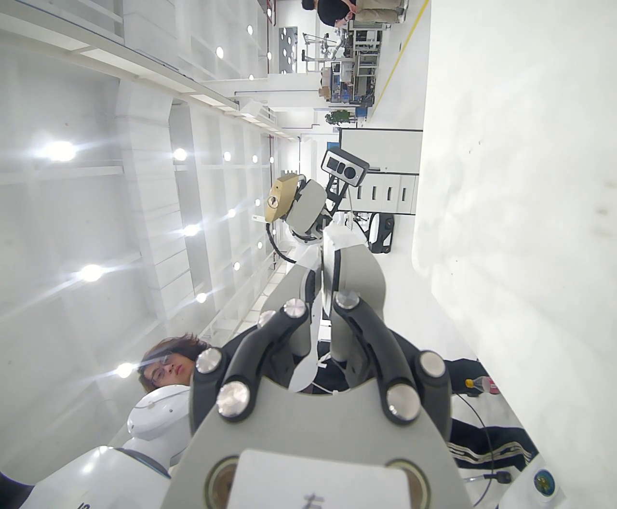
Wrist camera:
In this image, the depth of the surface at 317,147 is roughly 556 cm.
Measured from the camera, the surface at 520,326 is 20 cm away.
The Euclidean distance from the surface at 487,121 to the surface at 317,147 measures 576 cm.
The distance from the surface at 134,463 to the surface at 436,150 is 72 cm.
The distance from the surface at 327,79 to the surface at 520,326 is 521 cm.
